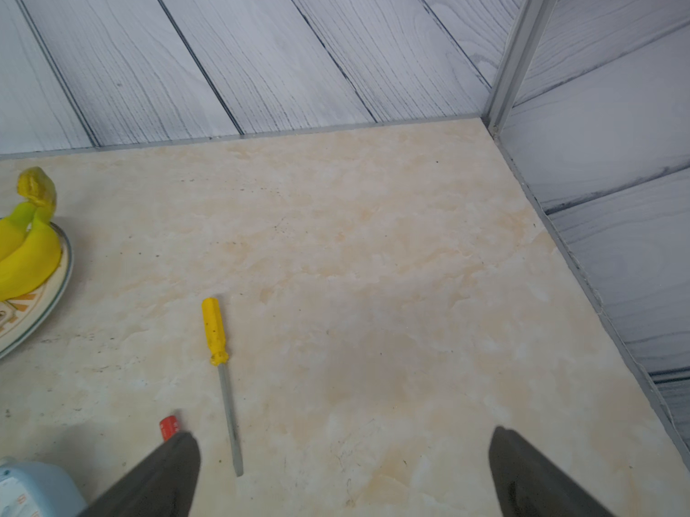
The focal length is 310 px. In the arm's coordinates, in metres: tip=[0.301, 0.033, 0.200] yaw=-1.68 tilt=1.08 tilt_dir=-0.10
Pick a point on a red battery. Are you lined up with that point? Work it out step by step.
Red battery: pixel (171, 423)
Going straight down, the gripper lands at: (350, 470)
Gap right in the image ≈ -0.155 m
Gap up in the image ≈ 0.030 m
Image right, in the arm's axes = (cos(yaw), sin(yaw)) = (cos(-1.68), sin(-1.68)) = (-0.109, -0.994)
Image up, in the arm's axes = (-sin(yaw), cos(yaw)) = (0.994, -0.109)
Move = gap right × image right + gap up × image up = -0.155 × (-0.109, -0.994) + 0.030 × (0.994, -0.109) = (0.047, 0.151) m
Goal = tip + move = (0.301, 0.033) + (0.047, 0.151) = (0.348, 0.184) m
Distance to move = √(0.047² + 0.151²) = 0.158 m
Lined up (within 0.02 m)? 0.158 ≥ 0.02, so no
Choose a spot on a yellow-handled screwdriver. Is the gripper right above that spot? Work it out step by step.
Yellow-handled screwdriver: pixel (216, 340)
Going straight down, the gripper lands at: (350, 470)
Gap right in the image ≈ -0.130 m
Gap up in the image ≈ 0.098 m
Image right, in the arm's axes = (cos(yaw), sin(yaw)) = (cos(-1.68), sin(-1.68)) = (-0.109, -0.994)
Image up, in the arm's axes = (-sin(yaw), cos(yaw)) = (0.994, -0.109)
Move = gap right × image right + gap up × image up = -0.130 × (-0.109, -0.994) + 0.098 × (0.994, -0.109) = (0.112, 0.119) m
Goal = tip + move = (0.301, 0.033) + (0.112, 0.119) = (0.413, 0.152) m
Distance to move = √(0.112² + 0.119²) = 0.163 m
Lined up (within 0.02 m)? 0.163 ≥ 0.02, so no
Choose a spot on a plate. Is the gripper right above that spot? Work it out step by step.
Plate: pixel (10, 322)
Going straight down, the gripper lands at: (350, 470)
Gap right in the image ≈ -0.352 m
Gap up in the image ≈ 0.116 m
Image right, in the arm's axes = (cos(yaw), sin(yaw)) = (cos(-1.68), sin(-1.68)) = (-0.109, -0.994)
Image up, in the arm's axes = (-sin(yaw), cos(yaw)) = (0.994, -0.109)
Move = gap right × image right + gap up × image up = -0.352 × (-0.109, -0.994) + 0.116 × (0.994, -0.109) = (0.154, 0.337) m
Goal = tip + move = (0.301, 0.033) + (0.154, 0.337) = (0.455, 0.370) m
Distance to move = √(0.154² + 0.337²) = 0.371 m
Lined up (within 0.02 m)? 0.371 ≥ 0.02, so no
